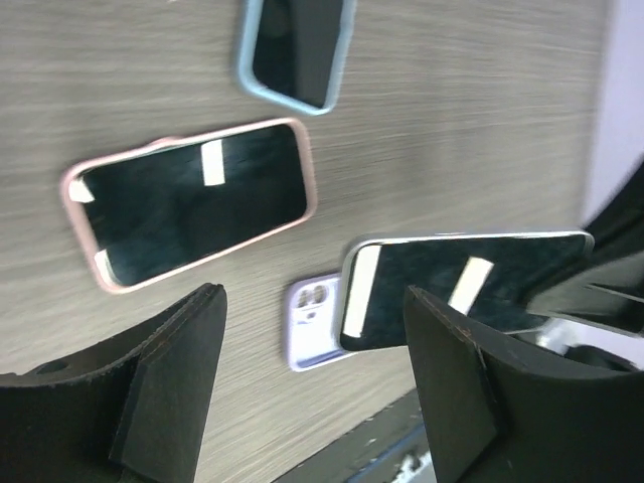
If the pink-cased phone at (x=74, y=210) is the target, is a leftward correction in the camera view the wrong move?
no
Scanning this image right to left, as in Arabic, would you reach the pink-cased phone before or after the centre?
after
